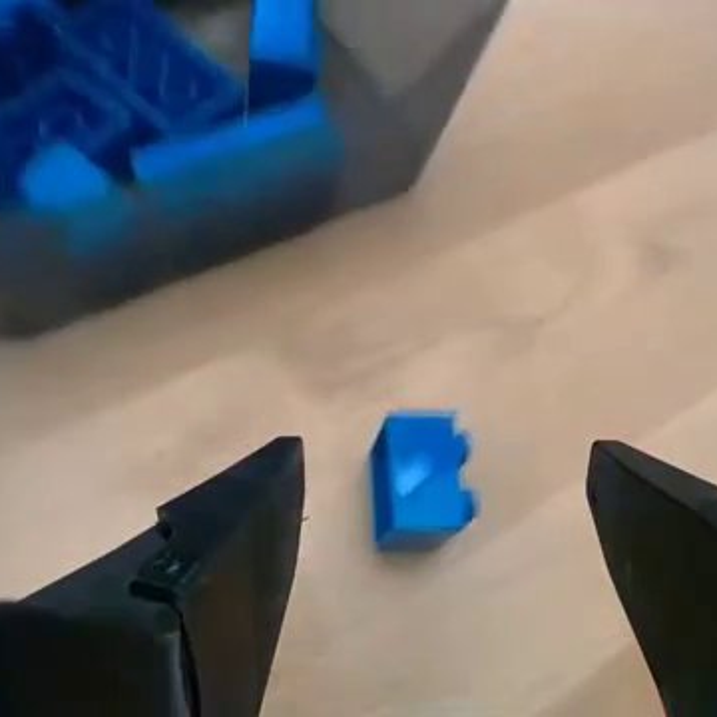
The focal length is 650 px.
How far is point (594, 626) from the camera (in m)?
0.195
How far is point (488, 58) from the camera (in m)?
0.297
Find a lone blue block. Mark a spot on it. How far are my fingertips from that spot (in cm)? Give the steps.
Where the fingertips would meet: at (441, 477), depth ≈ 11.0 cm
Lone blue block: at (419, 478), depth ≈ 17.4 cm
Forward = object depth - fingertip depth = 17.4 - 11.0 = 6.4 cm
Right of the fingertips ≈ 0.0 cm
Down from the fingertips ≈ 1.2 cm
Distance = √(forward² + right² + down²) = √(6.4² + 0.0² + 1.2²) = 6.5 cm
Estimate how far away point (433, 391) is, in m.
0.220
